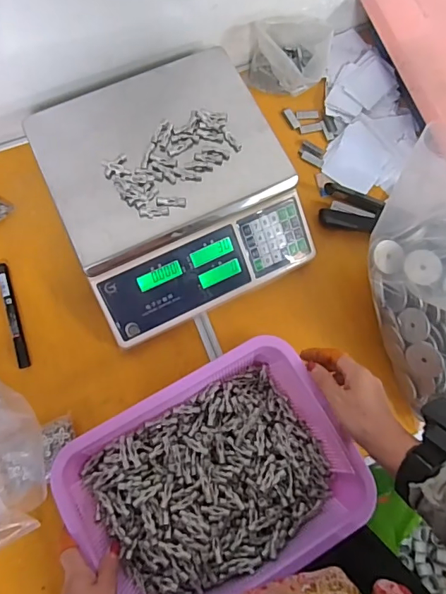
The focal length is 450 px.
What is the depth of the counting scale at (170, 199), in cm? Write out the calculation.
Edge pixels: (100, 87), (198, 321)
Real span ≈ 33.4 cm
Span in the image = √((198 - 100)² + (321 - 87)²) = 254 px
Depth = focal length · real span / span in the image = 450 · 33.4 / 254 = 59.2 cm
